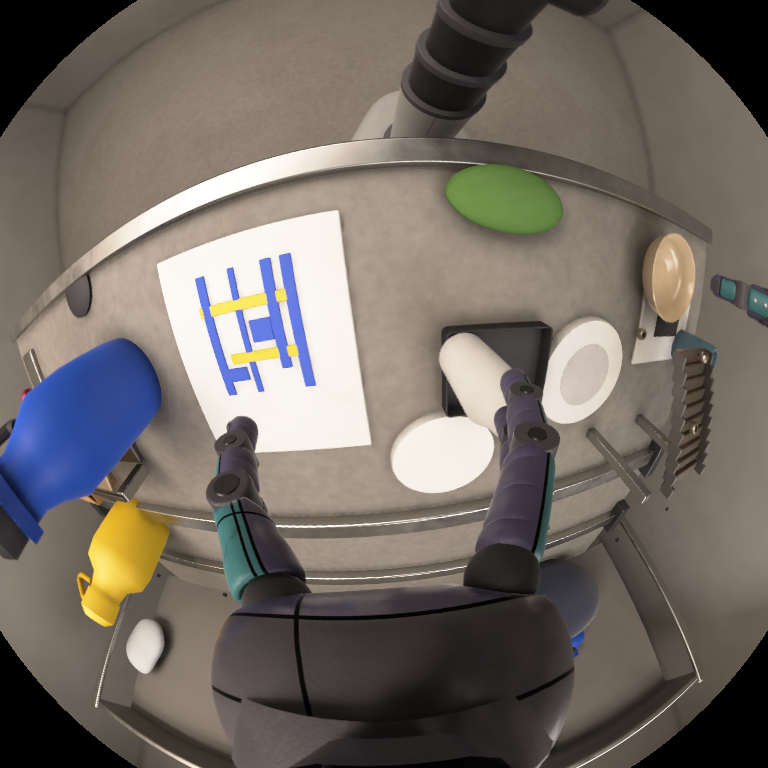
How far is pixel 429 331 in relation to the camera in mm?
332

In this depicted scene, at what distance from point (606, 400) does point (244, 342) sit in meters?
0.61

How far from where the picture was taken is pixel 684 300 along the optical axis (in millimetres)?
255

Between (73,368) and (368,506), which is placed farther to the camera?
(368,506)

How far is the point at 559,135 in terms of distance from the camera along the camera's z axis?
2.214ft

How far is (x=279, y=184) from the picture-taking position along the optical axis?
0.24 meters

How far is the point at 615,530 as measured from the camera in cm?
133.8

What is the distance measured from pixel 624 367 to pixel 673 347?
0.551 ft

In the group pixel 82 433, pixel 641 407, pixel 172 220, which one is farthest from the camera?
pixel 641 407

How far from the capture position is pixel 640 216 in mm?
243

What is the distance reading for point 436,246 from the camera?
28.3 centimetres

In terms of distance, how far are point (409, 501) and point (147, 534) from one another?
695 millimetres

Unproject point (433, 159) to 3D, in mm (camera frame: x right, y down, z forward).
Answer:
(53, -240, 222)

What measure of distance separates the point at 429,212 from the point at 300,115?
99.0 cm

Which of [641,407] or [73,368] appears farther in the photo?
[641,407]

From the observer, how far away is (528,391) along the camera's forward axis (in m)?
0.07

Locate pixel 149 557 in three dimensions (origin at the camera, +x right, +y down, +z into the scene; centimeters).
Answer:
(-61.3, 45.4, 42.7)

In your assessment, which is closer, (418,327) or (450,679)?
(450,679)

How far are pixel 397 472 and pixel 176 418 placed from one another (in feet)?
1.27

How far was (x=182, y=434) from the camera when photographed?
0.39m

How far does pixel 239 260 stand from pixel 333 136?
893 millimetres

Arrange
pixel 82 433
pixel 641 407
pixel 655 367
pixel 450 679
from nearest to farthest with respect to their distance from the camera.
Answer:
pixel 450 679 → pixel 82 433 → pixel 655 367 → pixel 641 407

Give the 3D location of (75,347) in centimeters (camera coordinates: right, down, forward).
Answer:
(-61.2, -7.2, 29.1)
